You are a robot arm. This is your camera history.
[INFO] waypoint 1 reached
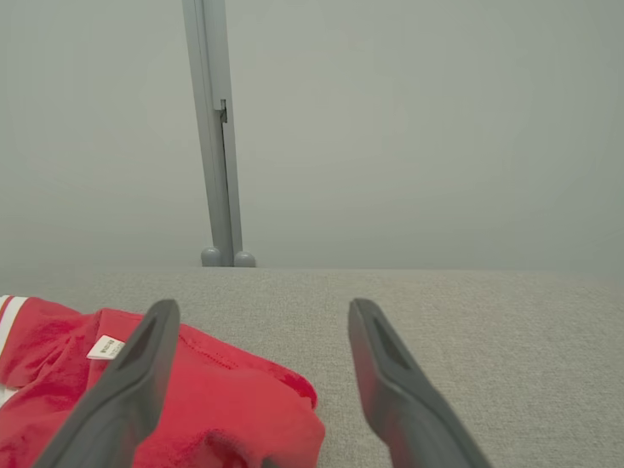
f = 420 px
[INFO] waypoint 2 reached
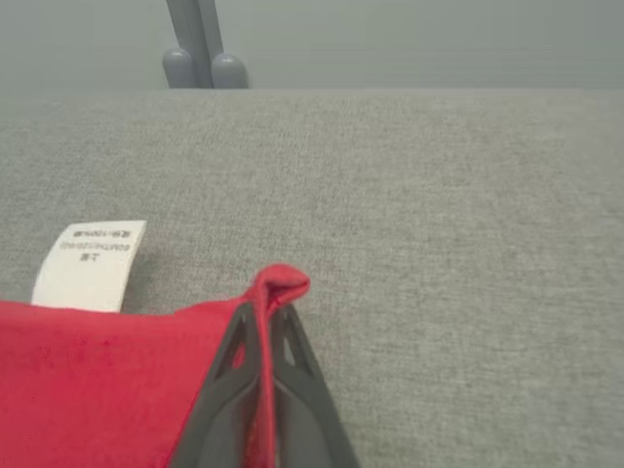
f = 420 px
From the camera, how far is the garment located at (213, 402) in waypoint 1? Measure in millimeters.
193mm

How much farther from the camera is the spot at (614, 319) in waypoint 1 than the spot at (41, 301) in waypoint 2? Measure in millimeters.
287mm

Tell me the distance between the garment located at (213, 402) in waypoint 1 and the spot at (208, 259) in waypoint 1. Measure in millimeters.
617mm

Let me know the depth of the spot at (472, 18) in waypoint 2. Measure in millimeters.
445mm

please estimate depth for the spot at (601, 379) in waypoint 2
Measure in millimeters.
111mm

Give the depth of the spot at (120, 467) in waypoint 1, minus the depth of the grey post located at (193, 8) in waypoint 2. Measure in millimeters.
-415mm

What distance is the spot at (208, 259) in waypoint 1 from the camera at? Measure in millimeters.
789mm

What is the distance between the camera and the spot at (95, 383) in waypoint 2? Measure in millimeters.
96mm

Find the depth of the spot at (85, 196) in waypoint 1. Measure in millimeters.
740mm

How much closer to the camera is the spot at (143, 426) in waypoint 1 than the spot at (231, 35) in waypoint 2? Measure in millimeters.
405mm

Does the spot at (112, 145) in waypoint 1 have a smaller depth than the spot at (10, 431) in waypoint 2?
no

